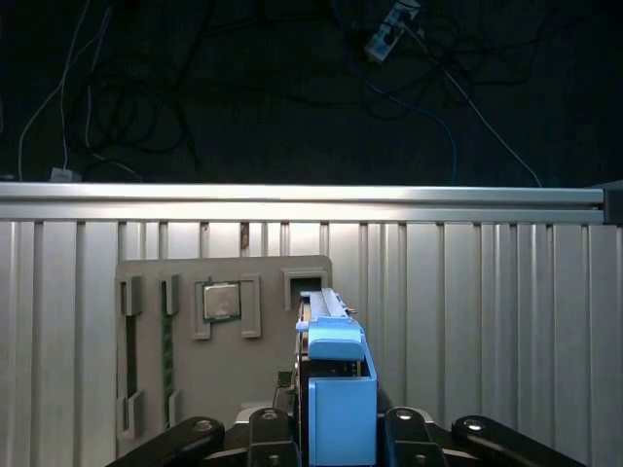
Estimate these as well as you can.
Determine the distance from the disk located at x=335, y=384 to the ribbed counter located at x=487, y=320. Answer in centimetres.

A straight line from the disk located at x=335, y=384 to the ribbed counter located at x=487, y=320 would be 33.7 centimetres long.

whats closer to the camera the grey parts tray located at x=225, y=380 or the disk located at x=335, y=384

Of the grey parts tray located at x=225, y=380 and the disk located at x=335, y=384, the lower depth value goes to the disk.

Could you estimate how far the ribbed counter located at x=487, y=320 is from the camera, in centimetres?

The ribbed counter located at x=487, y=320 lies at roughly 39.8 centimetres from the camera.

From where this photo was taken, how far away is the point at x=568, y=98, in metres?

The camera is separated from the point at x=568, y=98 by 1.292 metres.

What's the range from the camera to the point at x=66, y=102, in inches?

In this image, the depth of the point at x=66, y=102 is roughly 46.6 inches.

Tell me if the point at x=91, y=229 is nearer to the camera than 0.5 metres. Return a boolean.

True

